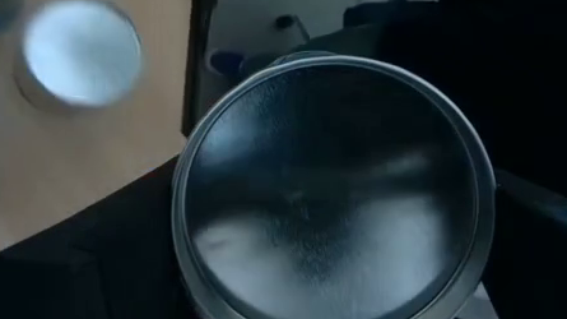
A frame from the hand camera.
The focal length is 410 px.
how far till the fingertips are even with the can at pixel 80,61
(Unit: m)
Answer:
0.146 meters
Tell me if the can at pixel 80,61 is further right than the fingers. Return a boolean.
Answer:
False
